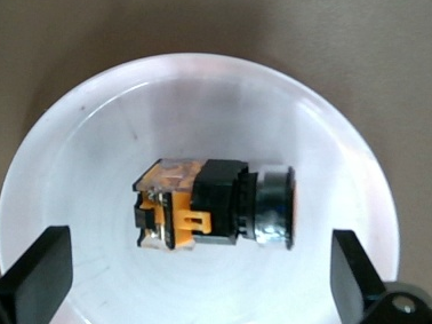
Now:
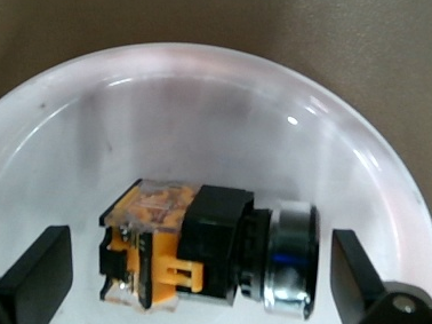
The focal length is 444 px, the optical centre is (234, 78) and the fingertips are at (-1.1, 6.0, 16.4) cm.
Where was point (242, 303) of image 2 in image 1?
[242, 241]
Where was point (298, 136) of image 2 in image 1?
[279, 117]
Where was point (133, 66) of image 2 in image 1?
[148, 73]
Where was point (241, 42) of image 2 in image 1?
[230, 47]
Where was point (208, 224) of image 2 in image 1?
[213, 185]
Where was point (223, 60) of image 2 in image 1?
[216, 63]
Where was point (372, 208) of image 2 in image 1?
[338, 169]
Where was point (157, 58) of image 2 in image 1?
[166, 66]
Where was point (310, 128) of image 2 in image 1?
[287, 110]
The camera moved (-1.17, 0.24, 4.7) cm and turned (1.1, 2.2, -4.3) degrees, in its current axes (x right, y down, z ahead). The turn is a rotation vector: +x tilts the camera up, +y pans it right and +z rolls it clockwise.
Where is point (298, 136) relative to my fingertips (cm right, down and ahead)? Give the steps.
In image 1: (279, 117)
Lens distortion: small
Corrected for the turn = (279, 117) rotated by (-1.1, -2.2, 4.3) degrees = (259, 128)
Parallax in x = 259 - 298 = -39 px
Pixels from centre = 259 - 234 = 25 px
Depth = (focal length * move right - pixels from centre * move ahead) / parallax = (444 * (-1.17) - 25 * 4.7) / (-39) = (-519.48 - 117.5) / (-39) = -636.98 / (-39) = 16.3 cm
Right of the camera = (x - centre x) * depth / focal length = (298 - 234) * 16.3 / 444 = 2.3 cm
Down from the camera = (y - centre y) * depth / focal length = (136 - 78) * 16.3 / 444 = 2.1 cm
Offset = (right, down, depth) - fingertips = (2.3, 2.1, 16.3) - (-1.1, 6.0, 16.4) = (3.4, -3.9, -0.1) cm
Between the fingers? no
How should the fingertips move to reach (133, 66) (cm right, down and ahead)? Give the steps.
In image 1: (148, 73)
Lens distortion: small
Corrected for the turn = (148, 73) rotated by (-1.1, -2.2, 4.3) degrees = (131, 74)
Parallax in y = 74 - 66 = 8 px, too small to triangulate
Depth by eye ≈ 14.9 cm
Right of the camera = (x - centre x) * depth / focal length = (133 - 234) * 14.9 / 444 = -3.4 cm
Down from the camera = (y - centre y) * depth / focal length = (66 - 78) * 14.9 / 444 = -0.4 cm
Offset = (right, down, depth) - fingertips = (-3.4, -0.4, 14.9) - (-1.1, 6.0, 16.4) = (-2.3, -6.4, -1.5) cm
Between the fingers? no
